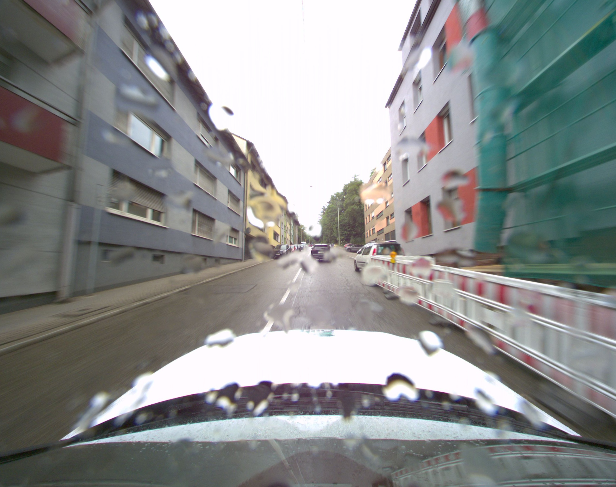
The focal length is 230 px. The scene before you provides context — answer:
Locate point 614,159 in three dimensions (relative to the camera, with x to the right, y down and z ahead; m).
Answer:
(5.46, -1.48, 4.16)

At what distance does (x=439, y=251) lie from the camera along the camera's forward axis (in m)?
9.83

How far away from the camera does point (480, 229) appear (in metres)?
5.52

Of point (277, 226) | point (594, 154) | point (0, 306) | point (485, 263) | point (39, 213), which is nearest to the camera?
point (594, 154)

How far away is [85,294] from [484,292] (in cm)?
961

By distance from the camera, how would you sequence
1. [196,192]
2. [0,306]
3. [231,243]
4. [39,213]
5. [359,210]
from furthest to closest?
[359,210] → [231,243] → [196,192] → [39,213] → [0,306]

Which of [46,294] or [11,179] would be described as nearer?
[11,179]

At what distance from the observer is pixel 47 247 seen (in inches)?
221

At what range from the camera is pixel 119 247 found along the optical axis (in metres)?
7.85

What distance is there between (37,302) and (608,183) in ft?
40.4

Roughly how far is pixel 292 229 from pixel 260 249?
3911 cm

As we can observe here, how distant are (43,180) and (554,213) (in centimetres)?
1162

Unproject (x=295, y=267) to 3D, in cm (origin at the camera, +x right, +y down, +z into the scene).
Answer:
(-113, 167, 1512)

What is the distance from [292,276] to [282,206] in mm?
36433

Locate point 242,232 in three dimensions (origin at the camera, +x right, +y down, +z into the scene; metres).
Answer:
(-6.41, -0.91, 21.25)

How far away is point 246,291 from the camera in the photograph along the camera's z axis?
7.54 meters

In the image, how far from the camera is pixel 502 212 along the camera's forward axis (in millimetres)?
5314

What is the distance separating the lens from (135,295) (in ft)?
22.2

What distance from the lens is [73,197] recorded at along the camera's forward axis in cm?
612

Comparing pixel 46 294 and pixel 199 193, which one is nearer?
pixel 46 294

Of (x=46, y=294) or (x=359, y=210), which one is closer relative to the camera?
(x=46, y=294)

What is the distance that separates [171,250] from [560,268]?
41.7 feet

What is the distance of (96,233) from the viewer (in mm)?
6948
